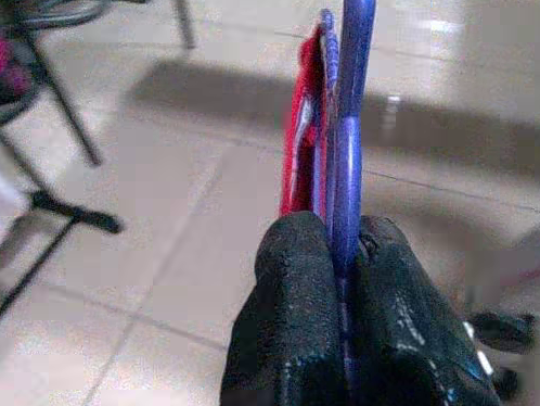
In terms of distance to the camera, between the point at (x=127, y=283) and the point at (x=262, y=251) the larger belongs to the point at (x=127, y=283).
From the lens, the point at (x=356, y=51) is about 2.9 inches away.
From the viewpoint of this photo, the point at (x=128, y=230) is 41.9 inches away.
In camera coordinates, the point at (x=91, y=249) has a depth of 40.9 inches.
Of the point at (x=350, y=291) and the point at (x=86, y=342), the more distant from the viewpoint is the point at (x=86, y=342).
